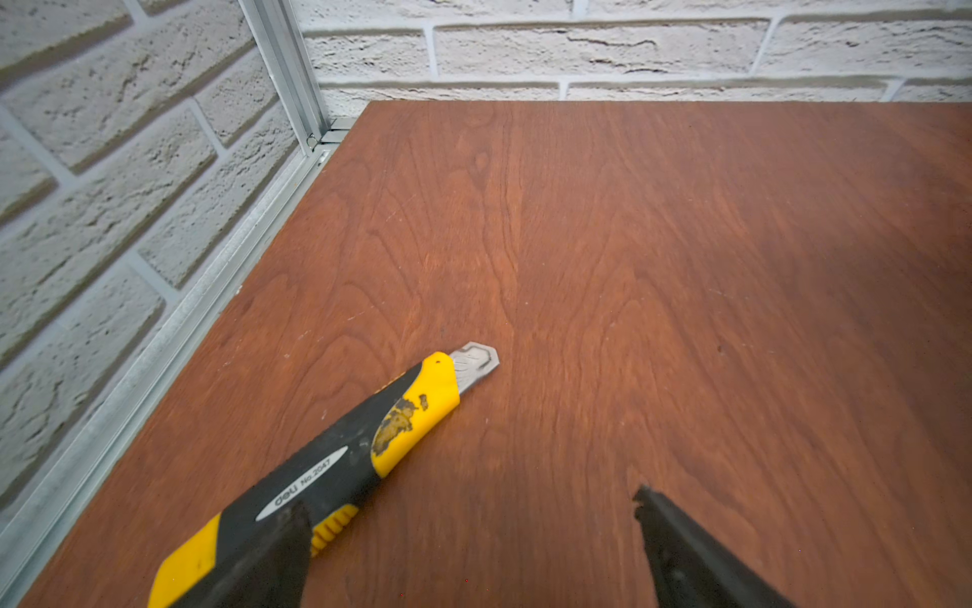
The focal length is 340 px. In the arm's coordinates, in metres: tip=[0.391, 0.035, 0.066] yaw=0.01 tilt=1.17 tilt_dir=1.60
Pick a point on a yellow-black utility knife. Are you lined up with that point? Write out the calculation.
Yellow-black utility knife: pixel (339, 467)
Where the gripper would land if lowered straight down: (487, 542)
Gap right in the image ≈ -0.059 m
Gap up in the image ≈ 0.023 m
Image right, in the arm's axes = (cos(yaw), sin(yaw)) = (cos(0.01), sin(0.01)) = (1.000, 0.010)
Image up, in the arm's axes = (-sin(yaw), cos(yaw)) = (-0.010, 1.000)
Move = gap right × image right + gap up × image up = -0.059 × (1.000, 0.010) + 0.023 × (-0.010, 1.000) = (-0.059, 0.022) m
Target = tip + move = (0.391, 0.035) + (-0.059, 0.022) = (0.332, 0.057) m
Distance to move = √((-0.059)² + 0.022²) = 0.063 m
Lined up (within 0.02 m)? 0.063 ≥ 0.02, so no
